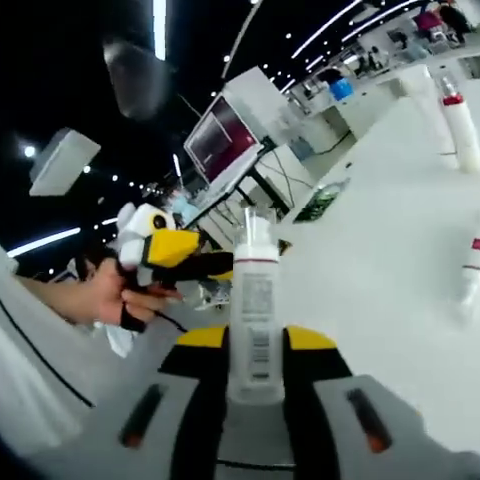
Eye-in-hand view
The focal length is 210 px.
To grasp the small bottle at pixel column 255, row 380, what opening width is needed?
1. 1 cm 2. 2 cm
2

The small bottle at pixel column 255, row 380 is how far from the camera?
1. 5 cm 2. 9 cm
2

